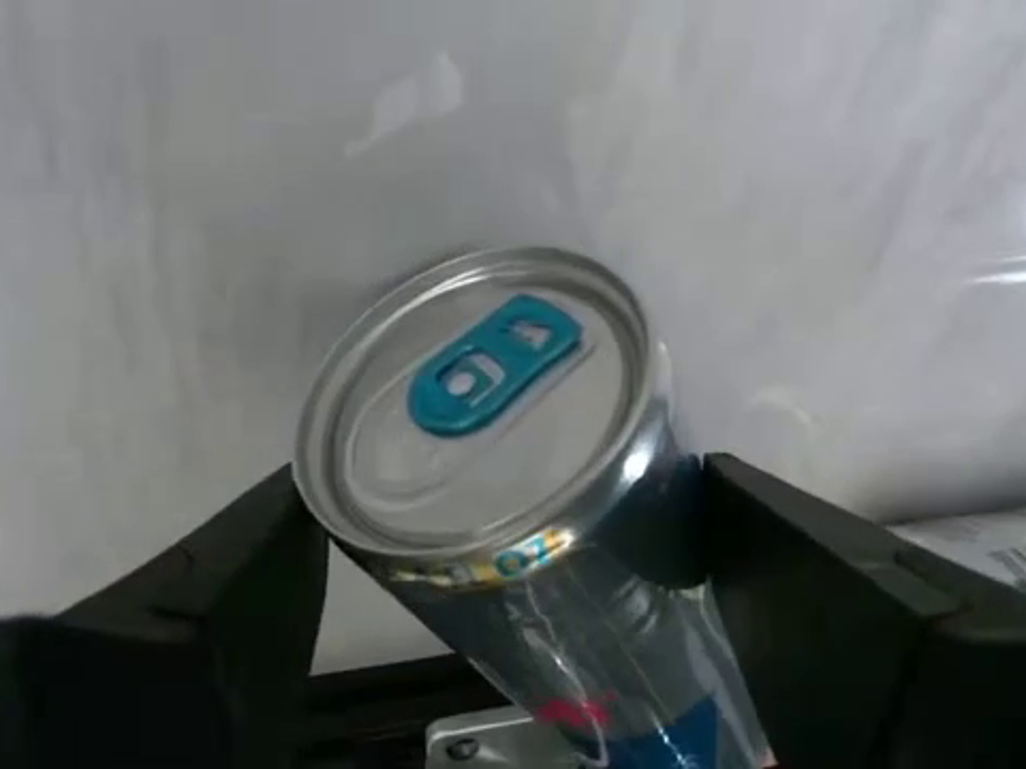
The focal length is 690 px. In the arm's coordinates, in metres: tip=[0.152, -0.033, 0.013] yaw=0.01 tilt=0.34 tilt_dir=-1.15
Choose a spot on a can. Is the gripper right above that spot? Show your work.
Can: pixel (494, 471)
Where the gripper would land: (511, 498)
Offset right in the picture ≈ -0.007 m
Offset up in the picture ≈ 0.023 m
Picture right, in the arm's axes = (cos(yaw), sin(yaw)) = (cos(0.01), sin(0.01)) = (1.000, 0.010)
Picture up, in the arm's axes = (-sin(yaw), cos(yaw)) = (-0.010, 1.000)
Move = offset right * picture right + offset up * picture up = -0.007 * (1.000, 0.010) + 0.023 * (-0.010, 1.000) = (-0.007, 0.023) m
Goal = tip + move = (0.152, -0.033) + (-0.007, 0.023) = (0.145, -0.010) m
Length of the move = sqrt((-0.007)^2 + 0.023^2) = 0.024 m
Lined up (within 0.02 m)? 0.024 >= 0.02, so no
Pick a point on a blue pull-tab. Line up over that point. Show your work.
Blue pull-tab: pixel (479, 372)
Where the gripper would land: (511, 498)
Offset right in the picture ≈ -0.007 m
Offset up in the picture ≈ 0.027 m
Picture right, in the arm's axes = (cos(yaw), sin(yaw)) = (cos(0.01), sin(0.01)) = (1.000, 0.010)
Picture up, in the arm's axes = (-sin(yaw), cos(yaw)) = (-0.010, 1.000)
Move = offset right * picture right + offset up * picture up = -0.007 * (1.000, 0.010) + 0.027 * (-0.010, 1.000) = (-0.007, 0.027) m
Goal = tip + move = (0.152, -0.033) + (-0.007, 0.027) = (0.145, -0.006) m
Length of the move = sqrt((-0.007)^2 + 0.027^2) = 0.028 m
Lined up already (within 0.02 m)? 0.028 >= 0.02, so no
